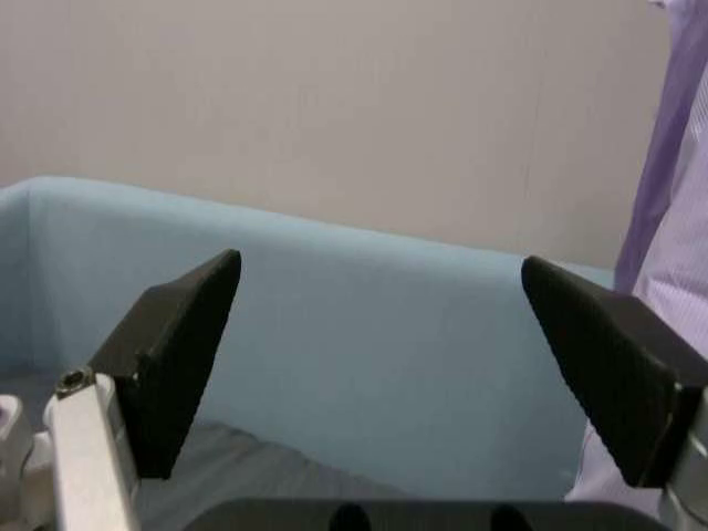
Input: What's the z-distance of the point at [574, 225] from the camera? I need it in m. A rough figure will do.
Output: approximately 0.69 metres
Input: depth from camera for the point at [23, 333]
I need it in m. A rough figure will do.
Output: approximately 1.01 metres
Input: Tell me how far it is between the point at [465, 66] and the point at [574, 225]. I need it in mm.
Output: approximately 313 millimetres
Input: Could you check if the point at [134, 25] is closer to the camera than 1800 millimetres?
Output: yes
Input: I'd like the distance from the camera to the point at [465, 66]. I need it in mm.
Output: approximately 693 millimetres
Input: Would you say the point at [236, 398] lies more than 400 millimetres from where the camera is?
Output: yes
